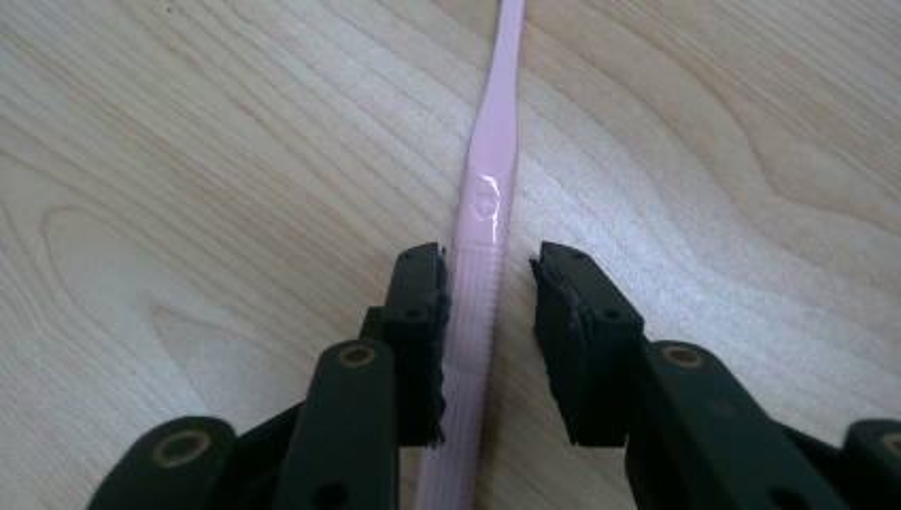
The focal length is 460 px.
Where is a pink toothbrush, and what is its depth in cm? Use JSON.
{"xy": [445, 489], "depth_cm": 9.7}
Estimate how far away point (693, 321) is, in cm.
11.0
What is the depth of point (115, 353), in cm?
12.1
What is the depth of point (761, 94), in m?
0.115
